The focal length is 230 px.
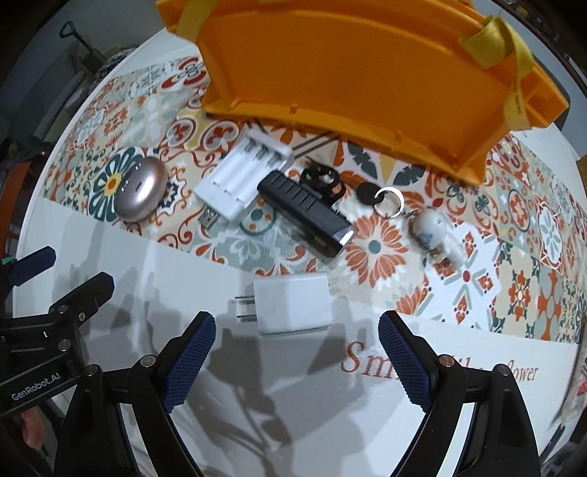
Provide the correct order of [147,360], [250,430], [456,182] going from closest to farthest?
[147,360] < [250,430] < [456,182]

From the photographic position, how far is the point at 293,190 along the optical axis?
147 millimetres

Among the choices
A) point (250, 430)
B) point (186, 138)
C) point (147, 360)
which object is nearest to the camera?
point (147, 360)

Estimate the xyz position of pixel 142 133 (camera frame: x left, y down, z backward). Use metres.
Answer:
(0.183, -0.131, -0.212)

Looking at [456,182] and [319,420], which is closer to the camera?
[319,420]

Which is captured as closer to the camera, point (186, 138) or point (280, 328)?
point (280, 328)

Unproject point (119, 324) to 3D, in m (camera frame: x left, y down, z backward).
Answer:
(0.163, 0.077, -0.155)

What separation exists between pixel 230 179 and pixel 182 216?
0.05 metres

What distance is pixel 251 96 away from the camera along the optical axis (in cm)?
18.1

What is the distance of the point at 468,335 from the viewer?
139mm

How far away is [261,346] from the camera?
149 millimetres

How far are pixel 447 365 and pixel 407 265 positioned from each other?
10.6cm

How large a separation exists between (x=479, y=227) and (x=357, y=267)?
0.439ft

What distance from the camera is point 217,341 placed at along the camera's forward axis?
15.0 cm

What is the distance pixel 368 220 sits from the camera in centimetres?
16.9

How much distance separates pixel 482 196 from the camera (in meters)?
0.17

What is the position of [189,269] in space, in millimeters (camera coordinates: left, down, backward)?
(82, 23, -165)

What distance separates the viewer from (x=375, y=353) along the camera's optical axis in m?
0.14

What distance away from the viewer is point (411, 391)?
0.07 metres

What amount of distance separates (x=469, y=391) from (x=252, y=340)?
0.14 m

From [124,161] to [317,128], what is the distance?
220mm

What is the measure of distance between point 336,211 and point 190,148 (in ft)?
0.52

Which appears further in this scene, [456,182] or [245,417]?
[456,182]
